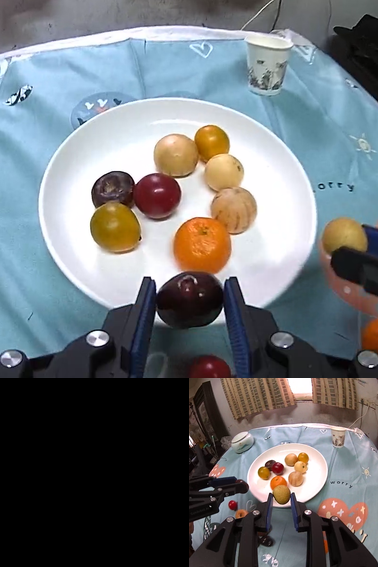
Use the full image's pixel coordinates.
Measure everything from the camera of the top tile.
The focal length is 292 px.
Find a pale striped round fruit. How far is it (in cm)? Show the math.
Position in the image: (233, 210)
Edge pixels: (218, 193), (252, 224)
Span in the image = sqrt((252 - 218)^2 + (224 - 193)^2) = 46 px
Real span ≈ 3.9 cm
Depth = focal length * real span / span in the image = 292 * 3.9 / 46 = 24.8 cm
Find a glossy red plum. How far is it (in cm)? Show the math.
Position in the image: (159, 196)
Edge pixels: (141, 212), (173, 178)
Span in the image = sqrt((173 - 141)^2 + (212 - 178)^2) = 47 px
Real span ≈ 3.9 cm
Depth = focal length * real span / span in the image = 292 * 3.9 / 47 = 24.2 cm
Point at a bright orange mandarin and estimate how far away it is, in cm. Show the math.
Position in the image: (202, 244)
Edge pixels: (172, 245), (231, 245)
Span in the image = 231 - 172 = 59 px
Real span ≈ 4.5 cm
Depth = focal length * real span / span in the image = 292 * 4.5 / 59 = 22.3 cm
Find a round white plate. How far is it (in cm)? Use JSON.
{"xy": [75, 175], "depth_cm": 26.8}
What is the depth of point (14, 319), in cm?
19.4
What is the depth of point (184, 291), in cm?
12.0
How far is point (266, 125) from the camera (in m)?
0.360
